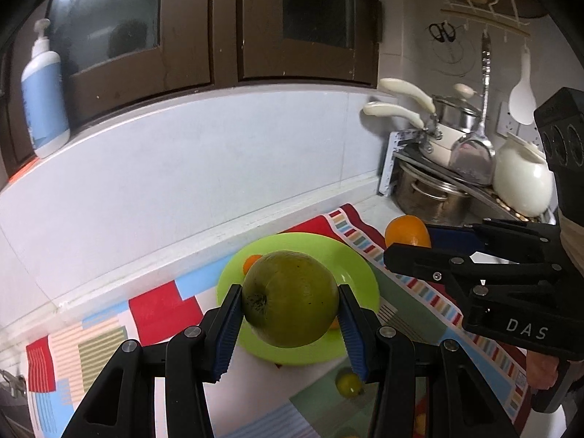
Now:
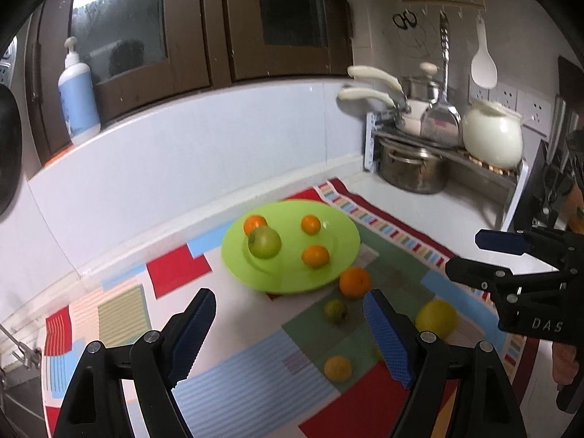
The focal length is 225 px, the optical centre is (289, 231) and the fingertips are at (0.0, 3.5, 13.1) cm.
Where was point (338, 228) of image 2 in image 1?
[353, 274]
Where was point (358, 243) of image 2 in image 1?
[376, 296]
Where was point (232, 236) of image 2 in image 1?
[229, 278]
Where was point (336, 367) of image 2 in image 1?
out of view
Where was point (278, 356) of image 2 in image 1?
[286, 431]
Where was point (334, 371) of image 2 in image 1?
out of view
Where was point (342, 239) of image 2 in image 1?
[358, 291]
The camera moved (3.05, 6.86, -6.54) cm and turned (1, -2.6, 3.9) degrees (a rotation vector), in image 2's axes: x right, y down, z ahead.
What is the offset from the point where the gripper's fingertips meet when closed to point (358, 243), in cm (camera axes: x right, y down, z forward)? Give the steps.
Match in image 1: (376, 296)
Lens distortion: too large to triangulate
Depth by eye ≈ 33.1 cm
Right of the camera ≈ 10.5 cm
Down from the camera ≈ 1.8 cm
Offset = (right, down, depth) - fingertips = (10.5, 1.8, 33.1) - (0.0, 3.5, 13.1) = (10.5, -1.7, 20.0) cm
Is that point where the fingertips would close? no
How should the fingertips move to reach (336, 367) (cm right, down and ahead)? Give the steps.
Match in image 1: out of view, so can't triangulate
Depth by eye ≈ 18.9 cm
Right of the camera ≈ 4.7 cm
Down from the camera ≈ 13.4 cm
Offset = (right, down, depth) - fingertips = (4.7, 13.4, 18.9) - (0.0, 3.5, 13.1) = (4.7, 9.9, 5.8) cm
Is that point where the fingertips would close? no
